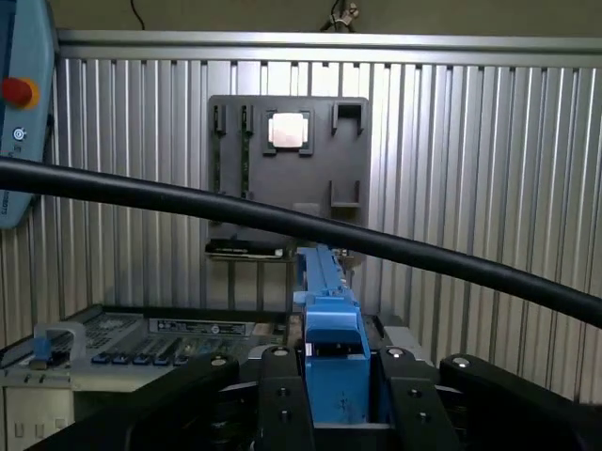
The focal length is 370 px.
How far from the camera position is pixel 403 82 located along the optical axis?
48.0cm

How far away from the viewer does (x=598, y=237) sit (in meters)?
0.487

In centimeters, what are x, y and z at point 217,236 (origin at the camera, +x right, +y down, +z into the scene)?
(-10.3, 0.8, 46.1)

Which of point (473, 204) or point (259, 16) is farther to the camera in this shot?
point (259, 16)

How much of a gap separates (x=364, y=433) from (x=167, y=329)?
46.1cm

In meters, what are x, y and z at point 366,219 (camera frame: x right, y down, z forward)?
(0.087, -0.013, 0.490)

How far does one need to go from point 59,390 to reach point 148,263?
0.626ft

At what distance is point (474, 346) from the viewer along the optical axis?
0.503m

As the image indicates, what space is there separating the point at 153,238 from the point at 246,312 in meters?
0.162

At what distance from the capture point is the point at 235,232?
1.505 feet

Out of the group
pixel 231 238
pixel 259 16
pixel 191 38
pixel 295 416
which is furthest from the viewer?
pixel 259 16

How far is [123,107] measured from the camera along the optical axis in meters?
0.488

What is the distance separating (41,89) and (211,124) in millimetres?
206

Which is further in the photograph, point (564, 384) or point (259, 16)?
point (259, 16)

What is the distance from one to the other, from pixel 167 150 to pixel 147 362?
0.270 metres

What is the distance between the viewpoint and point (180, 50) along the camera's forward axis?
479 millimetres

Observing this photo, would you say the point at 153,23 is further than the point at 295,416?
Yes

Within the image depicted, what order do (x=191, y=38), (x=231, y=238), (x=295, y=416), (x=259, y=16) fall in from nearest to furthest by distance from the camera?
(x=295, y=416)
(x=231, y=238)
(x=191, y=38)
(x=259, y=16)

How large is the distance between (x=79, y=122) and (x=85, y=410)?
0.356 metres

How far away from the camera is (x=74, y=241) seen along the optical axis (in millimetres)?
502

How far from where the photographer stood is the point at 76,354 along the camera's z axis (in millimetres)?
368

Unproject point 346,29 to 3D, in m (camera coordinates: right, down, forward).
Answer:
(0.118, -0.514, 0.944)

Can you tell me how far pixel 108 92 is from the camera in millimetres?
486
